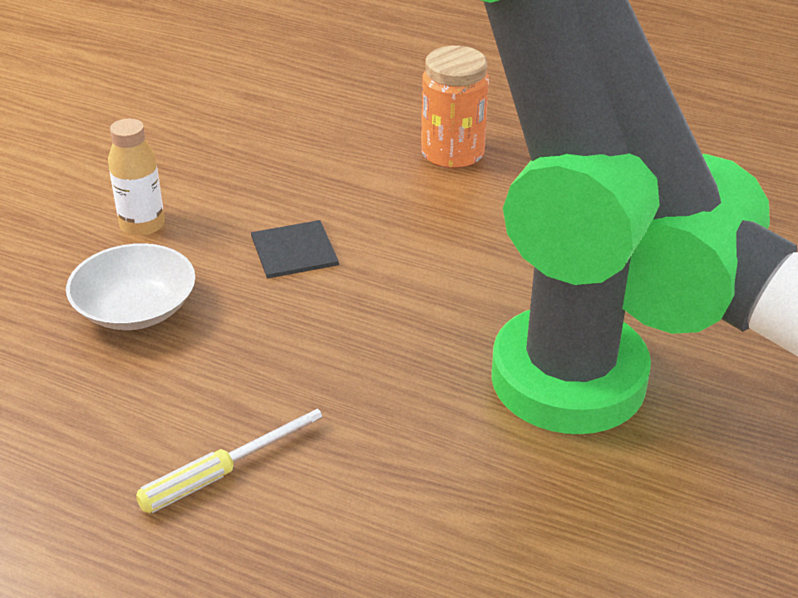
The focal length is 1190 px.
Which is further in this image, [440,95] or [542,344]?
[440,95]

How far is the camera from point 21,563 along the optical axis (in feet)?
2.766

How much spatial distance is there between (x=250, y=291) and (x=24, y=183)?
299 millimetres

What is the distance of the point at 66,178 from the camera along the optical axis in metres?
1.218

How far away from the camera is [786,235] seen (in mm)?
1150

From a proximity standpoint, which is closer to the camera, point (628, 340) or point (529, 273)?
point (628, 340)

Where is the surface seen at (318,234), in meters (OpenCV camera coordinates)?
(-0.077, -0.061, 1.138)

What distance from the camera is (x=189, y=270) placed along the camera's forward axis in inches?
41.58

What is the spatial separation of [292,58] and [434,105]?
29.3cm

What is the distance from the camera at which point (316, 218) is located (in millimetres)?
1167

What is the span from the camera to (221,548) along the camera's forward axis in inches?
33.64

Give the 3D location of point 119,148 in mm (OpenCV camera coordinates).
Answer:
(-256, -138, 1091)

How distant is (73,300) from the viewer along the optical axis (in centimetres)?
102.5

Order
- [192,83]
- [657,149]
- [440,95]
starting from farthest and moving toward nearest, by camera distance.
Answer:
[192,83] > [440,95] > [657,149]

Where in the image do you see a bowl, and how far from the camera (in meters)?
(130, 286), 1.077 meters

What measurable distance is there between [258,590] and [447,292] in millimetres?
357

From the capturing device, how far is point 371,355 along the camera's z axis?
1013 millimetres

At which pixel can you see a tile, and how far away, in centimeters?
[294,249], 111.9 centimeters
